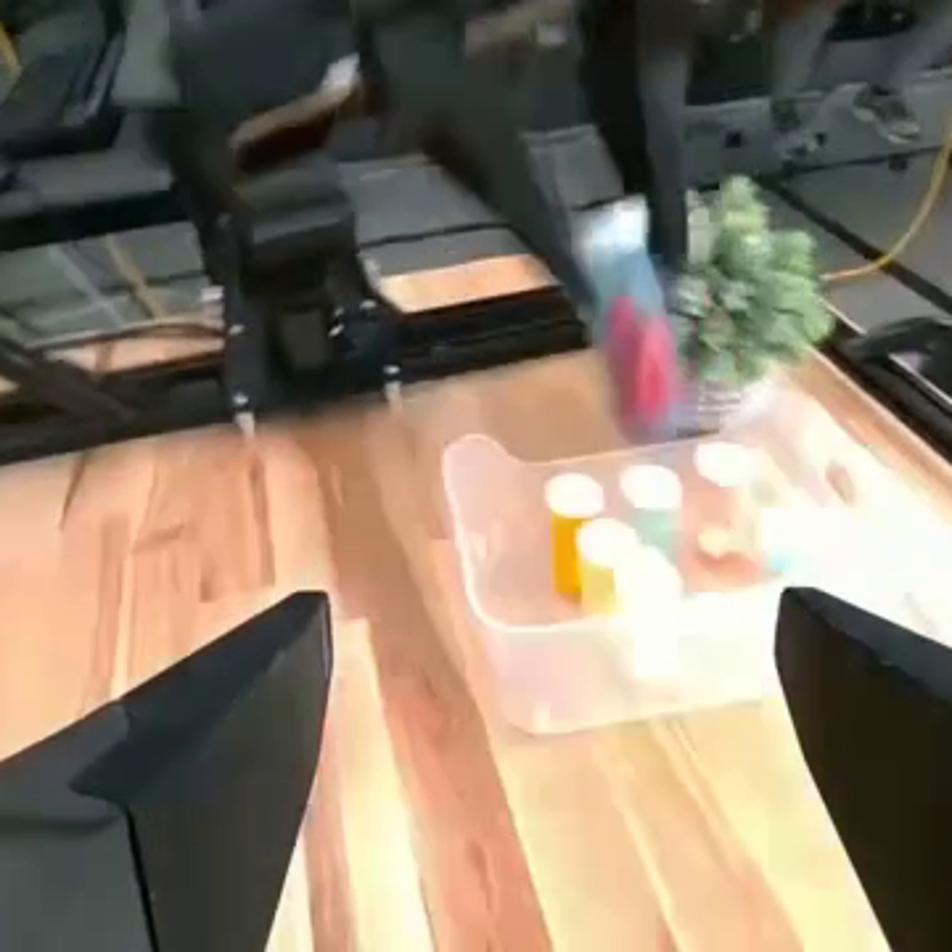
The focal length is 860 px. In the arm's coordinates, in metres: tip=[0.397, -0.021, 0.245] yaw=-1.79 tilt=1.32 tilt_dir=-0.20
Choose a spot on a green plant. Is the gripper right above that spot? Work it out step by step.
Green plant: pixel (749, 305)
Spot straight below the gripper: below the picture
Error right in the picture ~ 0.126 m
Error up in the picture ~ 0.370 m
Picture right, in the arm's axes = (cos(yaw), sin(yaw)) = (cos(-1.79), sin(-1.79)) = (-0.217, -0.976)
Picture up, in the arm's axes = (-sin(yaw), cos(yaw)) = (0.976, -0.217)
Move = error right * picture right + error up * picture up = 0.126 * (-0.217, -0.976) + 0.370 * (0.976, -0.217) = (0.334, -0.203) m
New position = tip + move = (0.397, -0.021) + (0.334, -0.203) = (0.731, -0.224) m
Length of the move = sqrt(0.334**2 + (-0.203)**2) = 0.391 m
Lined up (within 0.02 m)? 0.391 >= 0.02, so no
